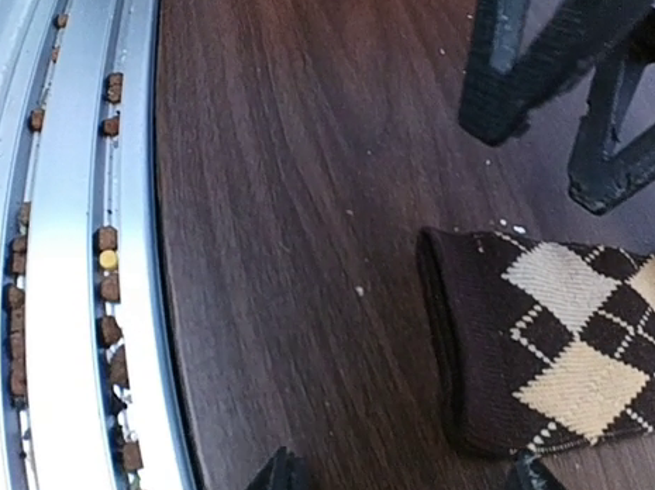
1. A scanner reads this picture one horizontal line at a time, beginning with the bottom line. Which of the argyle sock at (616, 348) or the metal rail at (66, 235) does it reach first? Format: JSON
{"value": "the argyle sock"}
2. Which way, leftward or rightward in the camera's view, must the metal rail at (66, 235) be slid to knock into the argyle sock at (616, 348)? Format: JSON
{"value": "rightward"}
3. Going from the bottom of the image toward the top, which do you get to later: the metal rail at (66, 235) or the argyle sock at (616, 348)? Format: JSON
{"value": "the metal rail"}
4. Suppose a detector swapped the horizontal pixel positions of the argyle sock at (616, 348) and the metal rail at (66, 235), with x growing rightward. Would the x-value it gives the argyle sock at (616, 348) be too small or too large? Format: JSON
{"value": "too small"}
